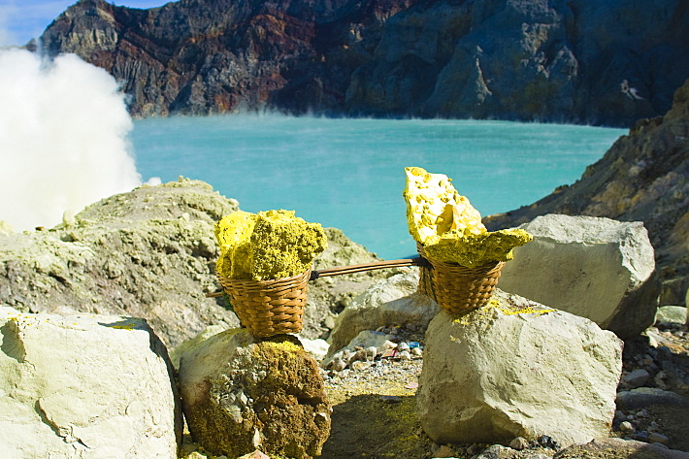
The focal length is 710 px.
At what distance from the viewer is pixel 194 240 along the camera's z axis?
20.3ft

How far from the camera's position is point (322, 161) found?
24.8 m

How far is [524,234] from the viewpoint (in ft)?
7.99

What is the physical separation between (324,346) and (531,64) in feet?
111

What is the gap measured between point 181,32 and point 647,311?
49.5m

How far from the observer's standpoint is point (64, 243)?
560cm

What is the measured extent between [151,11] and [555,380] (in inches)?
2045

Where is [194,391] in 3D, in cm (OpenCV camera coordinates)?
(-54, 59, 255)

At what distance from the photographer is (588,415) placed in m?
2.63

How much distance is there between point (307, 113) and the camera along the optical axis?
46806mm

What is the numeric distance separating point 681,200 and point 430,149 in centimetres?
1800

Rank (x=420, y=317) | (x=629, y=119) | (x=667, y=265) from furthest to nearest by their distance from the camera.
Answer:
1. (x=629, y=119)
2. (x=667, y=265)
3. (x=420, y=317)

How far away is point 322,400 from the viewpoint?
263cm

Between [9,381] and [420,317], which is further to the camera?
[420,317]

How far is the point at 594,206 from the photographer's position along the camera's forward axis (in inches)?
392

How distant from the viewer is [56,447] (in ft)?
6.68

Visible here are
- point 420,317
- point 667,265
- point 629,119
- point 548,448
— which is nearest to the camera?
point 548,448

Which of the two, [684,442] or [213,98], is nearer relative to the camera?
[684,442]

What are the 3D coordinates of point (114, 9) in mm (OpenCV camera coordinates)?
(-16581, -15857, 49980)

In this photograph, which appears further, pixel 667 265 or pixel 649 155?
pixel 649 155

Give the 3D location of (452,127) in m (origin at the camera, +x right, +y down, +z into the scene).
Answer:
(5.25, -4.98, 35.13)

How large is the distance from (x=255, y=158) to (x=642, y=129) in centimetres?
1809

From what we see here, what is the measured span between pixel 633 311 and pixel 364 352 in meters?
1.40
